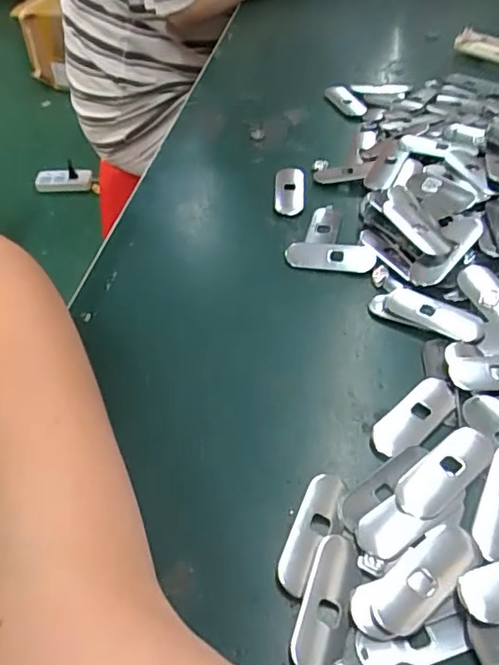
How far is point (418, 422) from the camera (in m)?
0.251
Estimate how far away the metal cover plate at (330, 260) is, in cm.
32.7
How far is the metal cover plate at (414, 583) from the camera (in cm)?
20.4
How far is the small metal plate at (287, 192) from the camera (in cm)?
37.2
